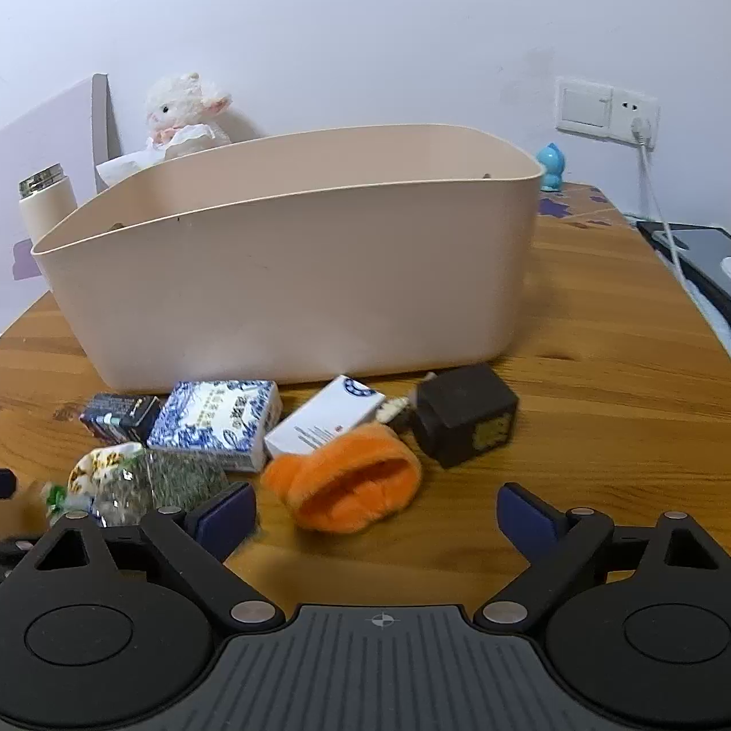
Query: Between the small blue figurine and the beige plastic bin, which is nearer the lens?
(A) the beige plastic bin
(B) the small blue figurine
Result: (A)
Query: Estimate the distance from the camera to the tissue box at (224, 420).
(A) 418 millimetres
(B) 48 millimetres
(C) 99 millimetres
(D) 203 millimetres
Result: (D)
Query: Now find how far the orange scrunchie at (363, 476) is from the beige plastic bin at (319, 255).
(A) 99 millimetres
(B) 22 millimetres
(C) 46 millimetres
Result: (A)
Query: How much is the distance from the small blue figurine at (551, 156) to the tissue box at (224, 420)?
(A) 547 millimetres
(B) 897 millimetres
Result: (A)
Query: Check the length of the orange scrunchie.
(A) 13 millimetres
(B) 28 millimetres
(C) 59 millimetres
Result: (C)
